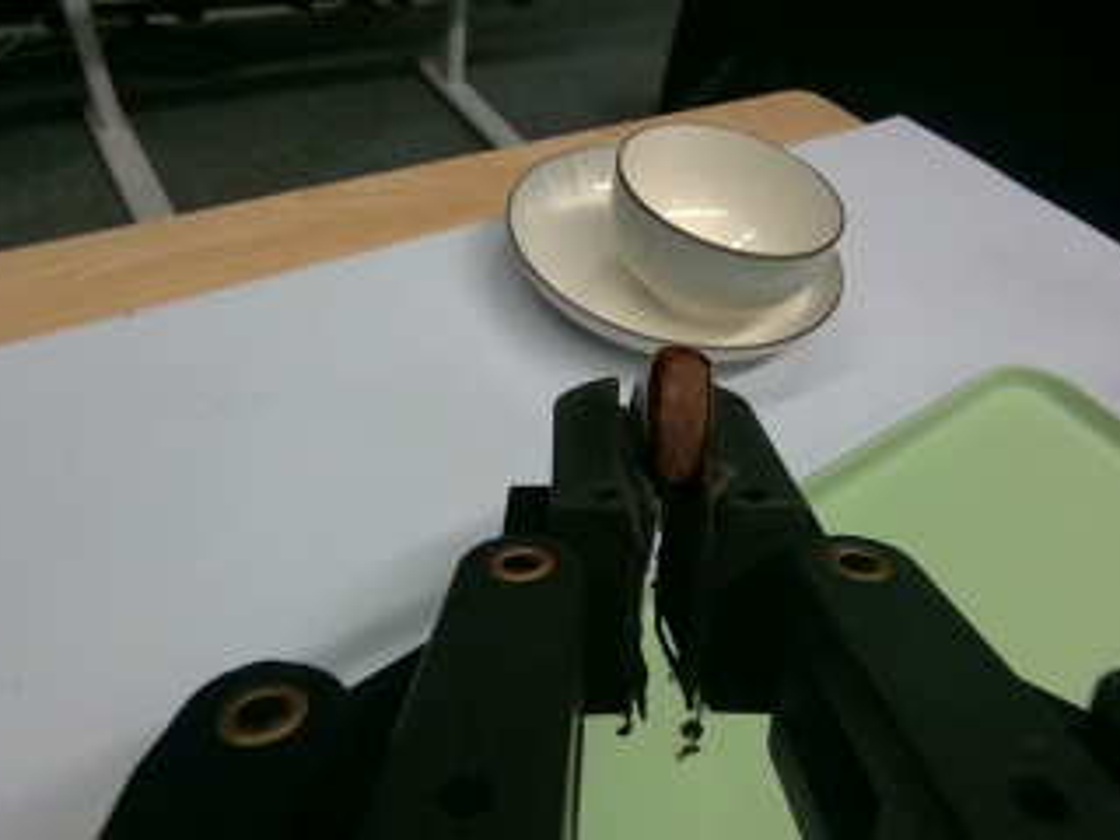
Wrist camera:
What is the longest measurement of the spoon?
My estimate is 0.017 meters.
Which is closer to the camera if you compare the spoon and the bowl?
The spoon is in front.
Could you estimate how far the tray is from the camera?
Depth: 0.344 meters.
